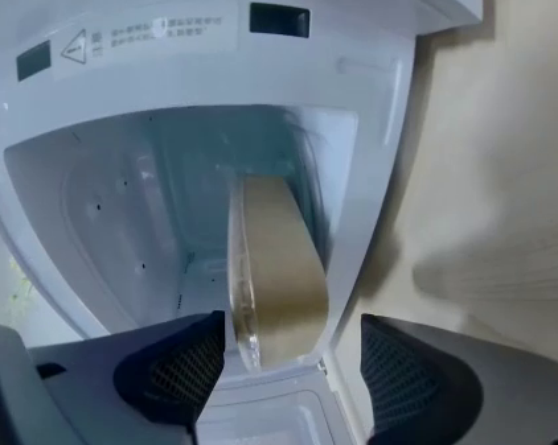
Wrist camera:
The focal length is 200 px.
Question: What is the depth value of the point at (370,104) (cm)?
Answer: That's 8.6 centimetres.

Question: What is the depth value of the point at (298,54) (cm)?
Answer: That's 6.6 centimetres.

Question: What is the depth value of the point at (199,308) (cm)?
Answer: That's 31.6 centimetres.

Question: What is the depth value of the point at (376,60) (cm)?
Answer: That's 7.2 centimetres.

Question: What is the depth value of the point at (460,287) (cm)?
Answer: That's 8.7 centimetres.

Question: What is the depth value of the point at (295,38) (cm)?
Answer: That's 6.1 centimetres.

